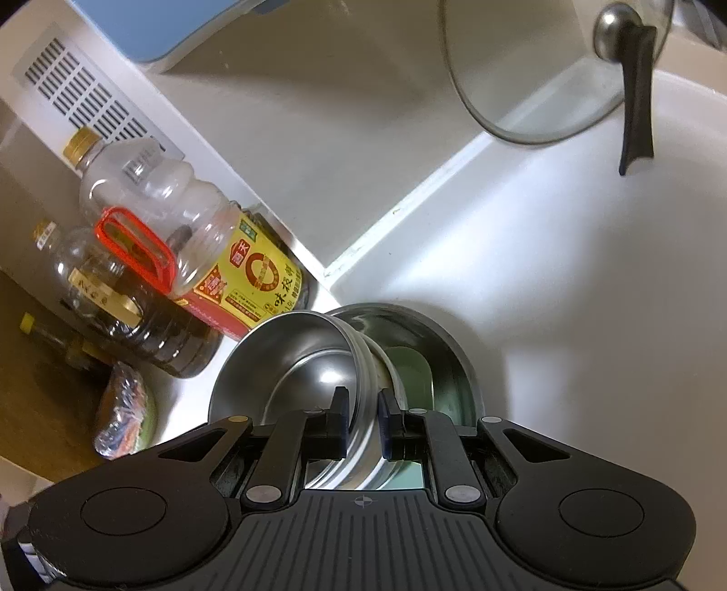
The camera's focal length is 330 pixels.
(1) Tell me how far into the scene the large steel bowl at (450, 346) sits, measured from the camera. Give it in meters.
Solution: 0.222 m
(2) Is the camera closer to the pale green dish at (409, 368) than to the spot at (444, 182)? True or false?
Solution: True
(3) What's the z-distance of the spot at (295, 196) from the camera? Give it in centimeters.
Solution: 24.1 cm
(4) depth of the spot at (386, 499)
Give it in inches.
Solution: 2.2 in
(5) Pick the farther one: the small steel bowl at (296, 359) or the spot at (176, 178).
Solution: The spot at (176, 178)
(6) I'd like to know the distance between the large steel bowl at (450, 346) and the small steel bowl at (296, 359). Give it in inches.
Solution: 4.0 in
